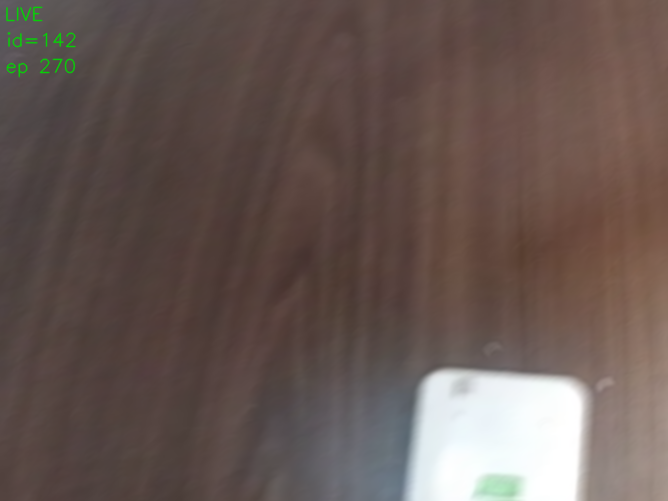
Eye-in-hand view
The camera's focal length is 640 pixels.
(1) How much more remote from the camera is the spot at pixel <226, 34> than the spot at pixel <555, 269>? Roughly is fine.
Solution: 122 mm
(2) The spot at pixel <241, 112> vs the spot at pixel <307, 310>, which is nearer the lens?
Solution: the spot at pixel <307, 310>
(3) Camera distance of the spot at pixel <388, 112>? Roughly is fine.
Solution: 287 mm
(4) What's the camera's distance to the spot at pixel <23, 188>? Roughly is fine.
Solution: 340 mm
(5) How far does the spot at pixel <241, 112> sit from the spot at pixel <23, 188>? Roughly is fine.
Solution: 138 mm
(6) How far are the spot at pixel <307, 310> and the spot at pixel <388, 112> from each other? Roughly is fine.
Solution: 101 mm
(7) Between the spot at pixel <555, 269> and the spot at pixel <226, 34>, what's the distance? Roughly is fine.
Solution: 230 mm
